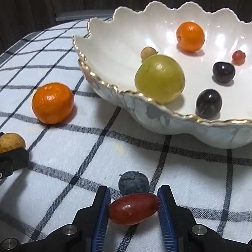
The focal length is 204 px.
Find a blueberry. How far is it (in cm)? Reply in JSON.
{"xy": [133, 183], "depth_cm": 14.3}
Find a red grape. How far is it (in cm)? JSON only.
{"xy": [133, 208], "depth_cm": 10.7}
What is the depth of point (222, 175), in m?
0.156
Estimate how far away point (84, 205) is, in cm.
14.4
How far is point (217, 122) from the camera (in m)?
0.109
